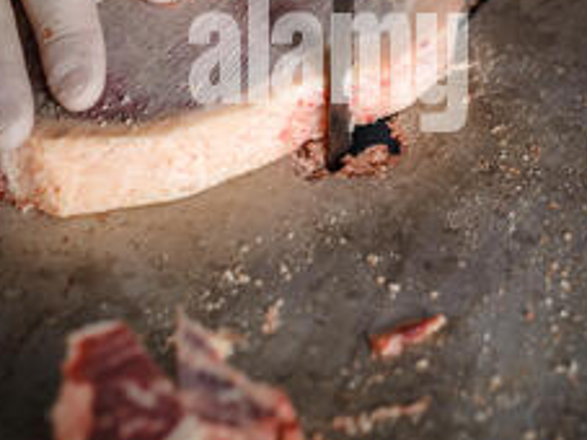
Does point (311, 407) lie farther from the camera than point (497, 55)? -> no
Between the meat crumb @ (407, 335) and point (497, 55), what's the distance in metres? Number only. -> 0.155
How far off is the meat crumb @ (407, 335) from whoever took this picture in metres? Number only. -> 0.613
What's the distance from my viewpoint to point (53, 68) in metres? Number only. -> 0.650
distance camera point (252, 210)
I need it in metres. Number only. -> 0.660
